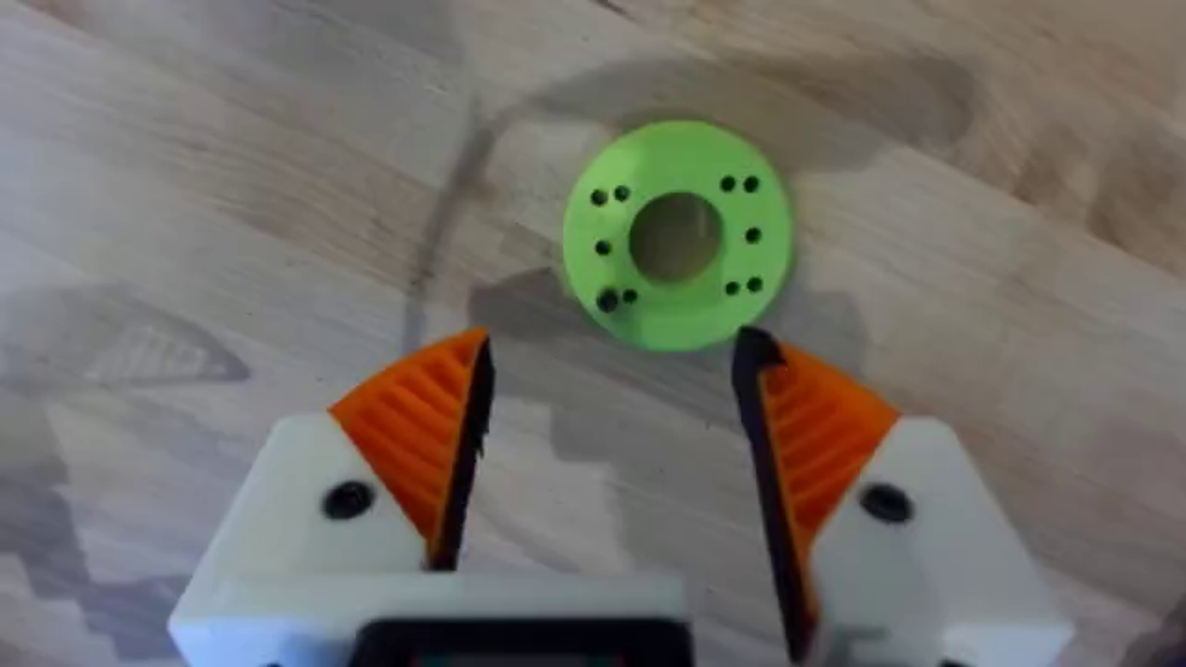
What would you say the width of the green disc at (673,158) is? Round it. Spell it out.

nine centimetres

